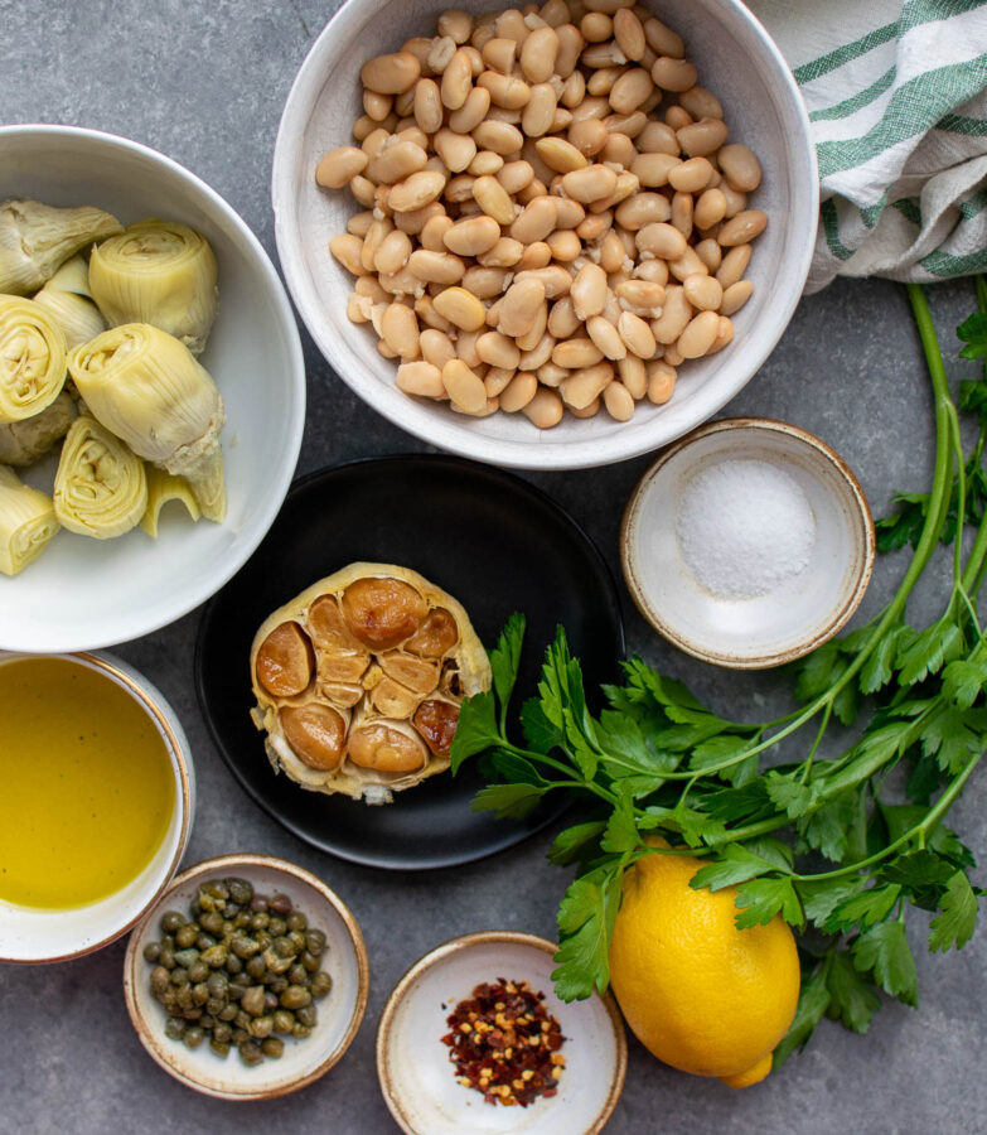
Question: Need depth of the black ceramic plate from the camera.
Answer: 515 millimetres

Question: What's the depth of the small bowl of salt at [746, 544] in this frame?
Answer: 502 millimetres

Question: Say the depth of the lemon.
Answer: 471 millimetres

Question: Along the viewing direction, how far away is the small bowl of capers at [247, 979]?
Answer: 518 millimetres

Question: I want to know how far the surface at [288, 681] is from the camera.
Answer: 500 millimetres

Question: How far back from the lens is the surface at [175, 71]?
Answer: 505 millimetres

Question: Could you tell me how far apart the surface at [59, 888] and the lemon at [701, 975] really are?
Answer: 205 millimetres

